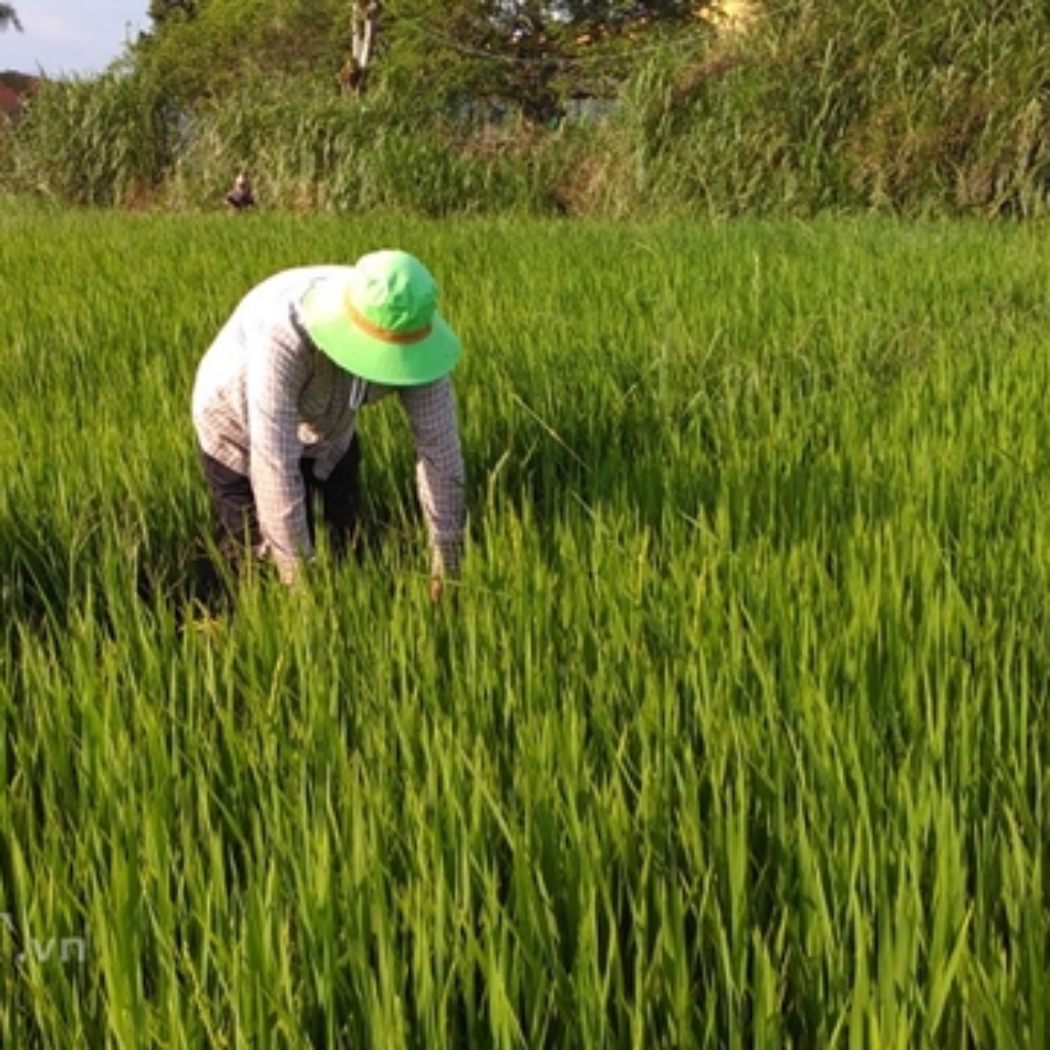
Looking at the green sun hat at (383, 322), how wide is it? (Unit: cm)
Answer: 34
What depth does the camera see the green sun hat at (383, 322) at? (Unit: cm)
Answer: 356
